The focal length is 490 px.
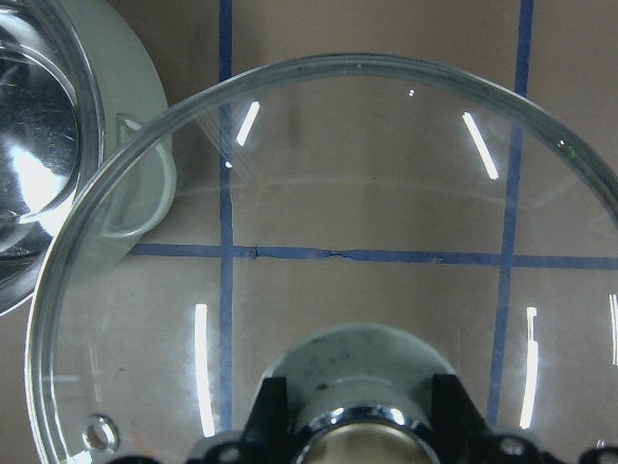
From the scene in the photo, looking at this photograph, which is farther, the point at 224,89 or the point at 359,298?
the point at 359,298

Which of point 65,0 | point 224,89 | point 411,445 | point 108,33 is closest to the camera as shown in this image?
point 411,445

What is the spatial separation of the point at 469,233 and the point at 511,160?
6.8 cm

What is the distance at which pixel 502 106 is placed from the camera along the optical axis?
0.185 metres

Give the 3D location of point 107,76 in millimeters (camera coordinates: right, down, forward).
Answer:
(-118, -91, 291)

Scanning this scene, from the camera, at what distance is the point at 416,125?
0.390 meters

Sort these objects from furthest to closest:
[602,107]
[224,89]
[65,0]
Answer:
[602,107] > [65,0] > [224,89]

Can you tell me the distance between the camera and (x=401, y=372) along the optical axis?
0.149m

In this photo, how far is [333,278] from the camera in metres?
0.421

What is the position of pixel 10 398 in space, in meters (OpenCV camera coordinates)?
(-0.270, 0.150, 0.451)

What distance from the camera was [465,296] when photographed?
0.420m

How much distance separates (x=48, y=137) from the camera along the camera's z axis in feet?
1.234

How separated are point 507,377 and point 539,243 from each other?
12.2 centimetres

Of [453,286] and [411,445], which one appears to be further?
[453,286]

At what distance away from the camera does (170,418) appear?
16.11 inches

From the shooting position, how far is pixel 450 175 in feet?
1.319

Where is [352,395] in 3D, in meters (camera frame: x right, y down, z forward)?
(0.012, 0.045, 0.137)

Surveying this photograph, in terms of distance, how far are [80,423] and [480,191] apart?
1.077ft

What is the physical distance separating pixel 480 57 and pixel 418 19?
5.8 cm

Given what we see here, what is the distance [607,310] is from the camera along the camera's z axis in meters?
0.415

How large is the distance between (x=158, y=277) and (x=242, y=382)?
119mm

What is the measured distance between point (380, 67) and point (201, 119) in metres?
0.069
